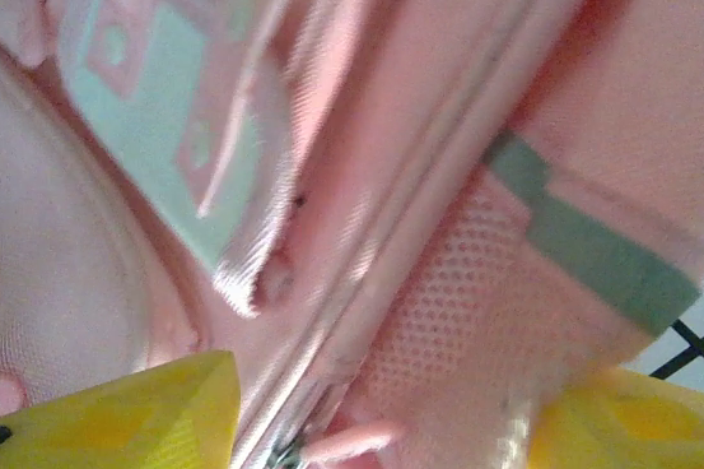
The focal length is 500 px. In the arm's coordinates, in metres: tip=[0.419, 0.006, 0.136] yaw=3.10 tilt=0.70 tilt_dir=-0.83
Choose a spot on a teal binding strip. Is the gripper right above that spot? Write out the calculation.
Teal binding strip: pixel (635, 282)
Spot straight below the gripper: (388, 365)
Offset right in the picture ≈ 0.044 m
Offset up in the picture ≈ 0.020 m
Picture right, in the arm's axes = (cos(yaw), sin(yaw)) = (cos(3.10), sin(3.10)) = (-0.999, 0.042)
Picture up, in the arm's axes = (-sin(yaw), cos(yaw)) = (-0.042, -0.999)
Move = offset right × picture right + offset up × picture up = 0.044 × (-0.999, 0.042) + 0.020 × (-0.042, -0.999) = (-0.045, -0.018) m
Target = tip + move = (0.419, 0.006) + (-0.045, -0.018) = (0.374, -0.012) m
Distance to move = √((-0.045)² + (-0.018)²) = 0.048 m
Lined up (within 0.02 m)? 0.048 ≥ 0.02, so no
